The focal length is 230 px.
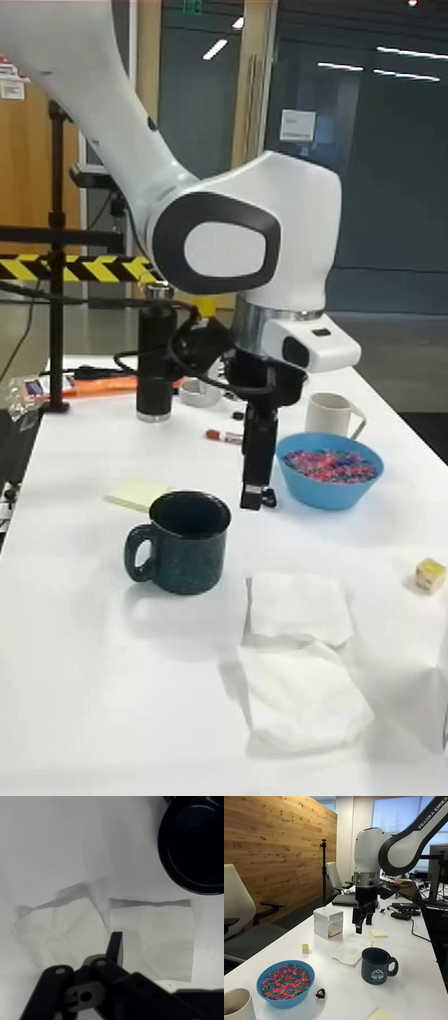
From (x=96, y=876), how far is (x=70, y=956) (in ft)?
0.43

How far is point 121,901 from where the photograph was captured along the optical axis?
1.059ft

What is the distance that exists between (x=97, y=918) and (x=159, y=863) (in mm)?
117

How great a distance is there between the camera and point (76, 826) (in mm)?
298

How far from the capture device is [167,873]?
21.1 centimetres

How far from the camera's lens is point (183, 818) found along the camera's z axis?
0.27m

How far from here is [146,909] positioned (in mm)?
321

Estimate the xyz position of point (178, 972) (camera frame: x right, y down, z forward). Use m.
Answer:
(0.104, 0.101, 0.347)

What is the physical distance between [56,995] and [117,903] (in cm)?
23.5

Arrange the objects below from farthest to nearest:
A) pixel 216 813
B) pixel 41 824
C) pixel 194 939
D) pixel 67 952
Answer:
pixel 67 952, pixel 194 939, pixel 41 824, pixel 216 813

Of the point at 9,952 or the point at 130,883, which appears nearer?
the point at 130,883

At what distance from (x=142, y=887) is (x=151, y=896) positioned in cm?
1.8

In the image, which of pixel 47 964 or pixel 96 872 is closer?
pixel 96 872

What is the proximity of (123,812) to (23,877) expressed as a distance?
0.524 feet

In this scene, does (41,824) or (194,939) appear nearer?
(41,824)

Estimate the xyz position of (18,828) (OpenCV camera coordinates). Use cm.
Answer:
(-11.6, -10.1, 30.8)

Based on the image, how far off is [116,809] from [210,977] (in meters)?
0.28

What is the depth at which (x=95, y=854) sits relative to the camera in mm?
306

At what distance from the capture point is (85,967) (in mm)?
123

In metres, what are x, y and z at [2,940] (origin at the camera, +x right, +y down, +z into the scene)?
(-0.160, 0.048, 0.364)

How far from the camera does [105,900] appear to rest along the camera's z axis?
325 millimetres

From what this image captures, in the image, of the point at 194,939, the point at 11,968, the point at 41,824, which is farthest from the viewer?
the point at 11,968

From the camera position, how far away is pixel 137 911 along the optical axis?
324 millimetres
